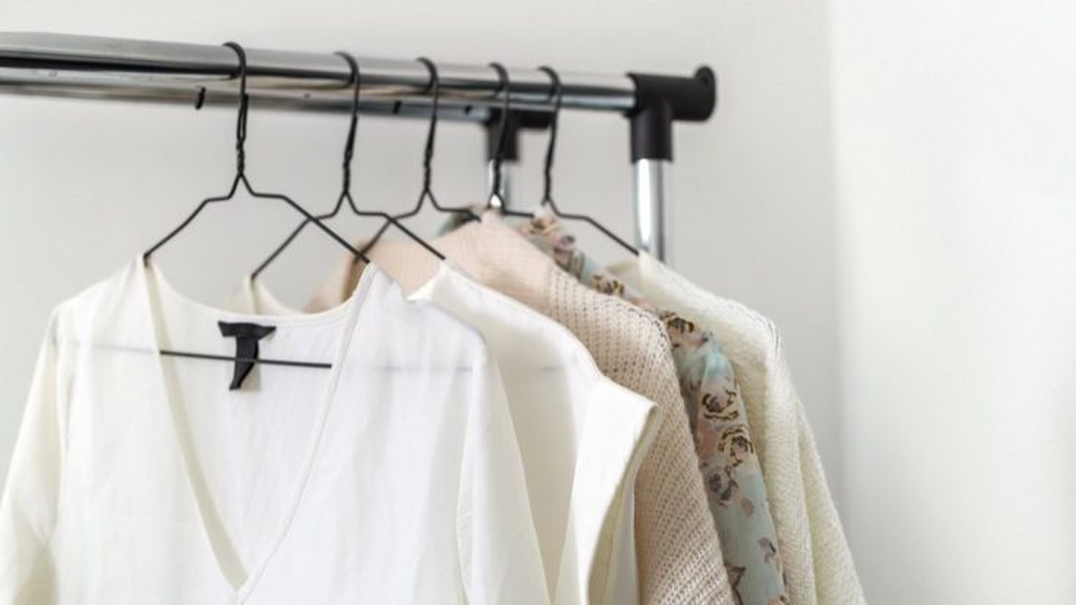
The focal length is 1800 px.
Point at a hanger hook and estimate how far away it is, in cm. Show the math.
Location: (354, 119)
Edges: (348, 196), (353, 56)
Apparent span = √((353 − 348)² + (196 − 56)²) = 140 px
Actual span ≈ 10.5 cm
Depth = focal length × actual span ÷ apparent span = 1800 × 10.5 ÷ 140 = 135.0 cm
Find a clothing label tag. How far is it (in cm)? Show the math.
Location: (244, 347)
Edges: (238, 388), (247, 323)
Apparent span = √((247 − 238)² + (388 − 323)²) = 66 px
Actual span ≈ 4.7 cm
Depth = focal length × actual span ÷ apparent span = 1800 × 4.7 ÷ 66 = 128.2 cm
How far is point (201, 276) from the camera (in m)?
1.591
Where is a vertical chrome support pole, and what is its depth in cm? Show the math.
Location: (651, 206)
Edges: (649, 159), (653, 256)
Apparent span = √((653 − 649)² + (256 − 159)²) = 97 px
Actual span ≈ 7.9 cm
Depth = focal length × actual span ÷ apparent span = 1800 × 7.9 ÷ 97 = 146.6 cm
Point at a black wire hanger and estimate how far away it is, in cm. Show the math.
Location: (240, 178)
Edges: (240, 46), (240, 383)
Apparent span = 383 − 46 = 337 px
Actual span ≈ 24.1 cm
Depth = focal length × actual span ÷ apparent span = 1800 × 24.1 ÷ 337 = 128.7 cm
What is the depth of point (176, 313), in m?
1.312
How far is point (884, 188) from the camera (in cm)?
159.0
